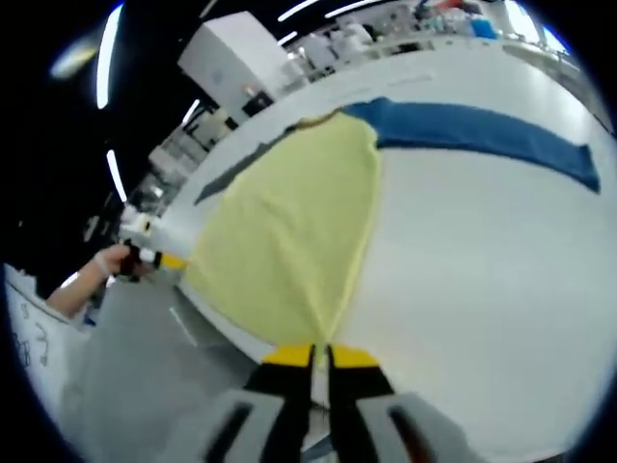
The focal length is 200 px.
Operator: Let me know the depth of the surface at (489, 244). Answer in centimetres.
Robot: 10.4 cm
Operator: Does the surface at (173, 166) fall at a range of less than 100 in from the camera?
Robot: Nope
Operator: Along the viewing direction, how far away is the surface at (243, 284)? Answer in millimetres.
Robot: 221 mm
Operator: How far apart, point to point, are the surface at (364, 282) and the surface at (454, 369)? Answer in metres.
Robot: 0.090 m
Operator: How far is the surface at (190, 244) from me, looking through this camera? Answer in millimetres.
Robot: 413 mm
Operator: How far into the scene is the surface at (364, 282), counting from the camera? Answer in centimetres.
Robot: 14.5 cm
